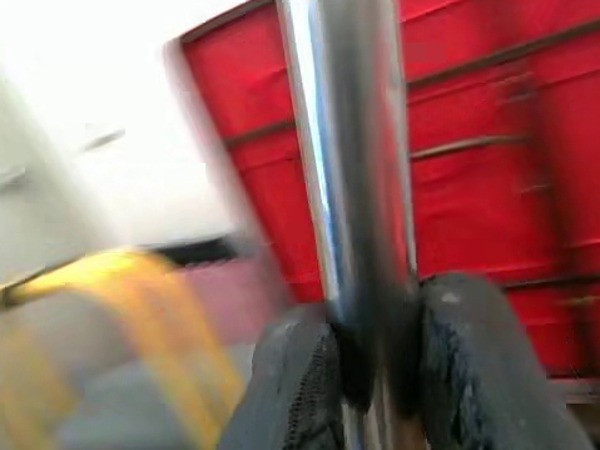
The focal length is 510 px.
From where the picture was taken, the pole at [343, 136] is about 7.8 centimetres away.
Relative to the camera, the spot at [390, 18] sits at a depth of 7.6 centimetres.
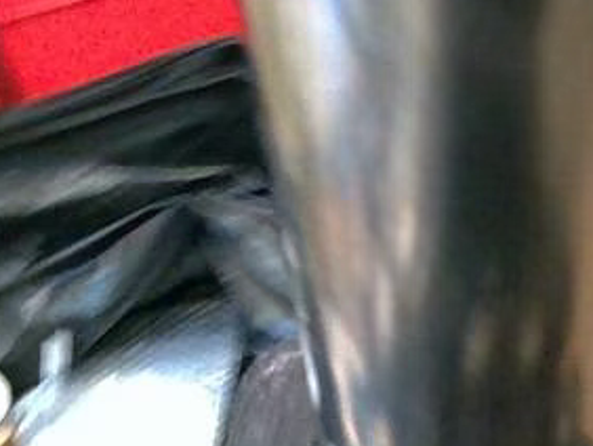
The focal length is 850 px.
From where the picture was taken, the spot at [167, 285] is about 65.6 centimetres away.
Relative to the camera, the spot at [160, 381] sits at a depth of 64.2 centimetres.
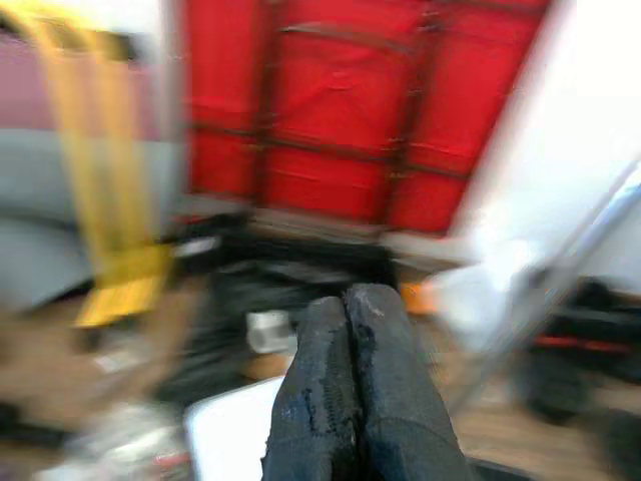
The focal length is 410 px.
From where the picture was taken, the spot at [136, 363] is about 96.8 centimetres away.
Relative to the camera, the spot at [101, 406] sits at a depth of 90.3 centimetres.
